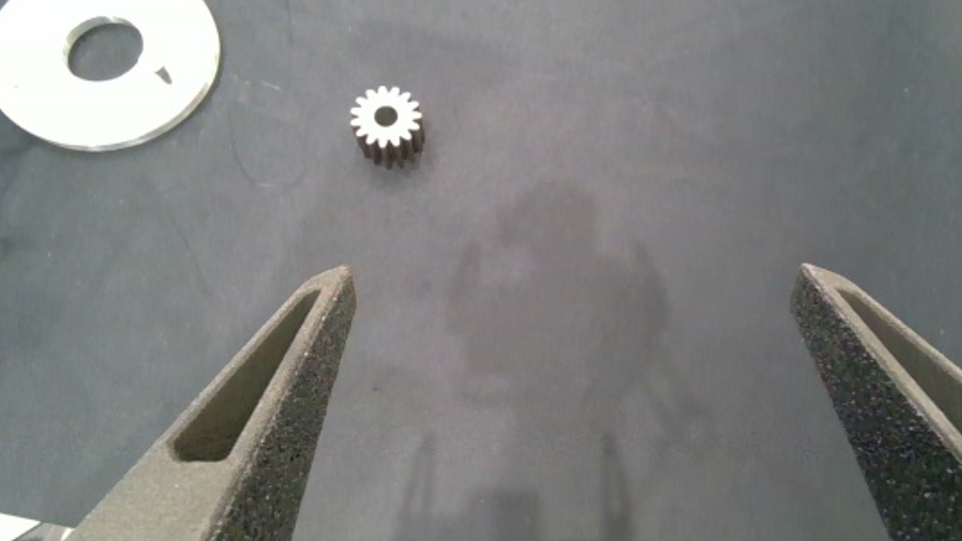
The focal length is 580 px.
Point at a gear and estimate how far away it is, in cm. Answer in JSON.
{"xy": [387, 113], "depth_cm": 35.7}
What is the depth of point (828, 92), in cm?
40.4
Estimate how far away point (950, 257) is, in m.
0.378
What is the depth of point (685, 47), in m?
0.406
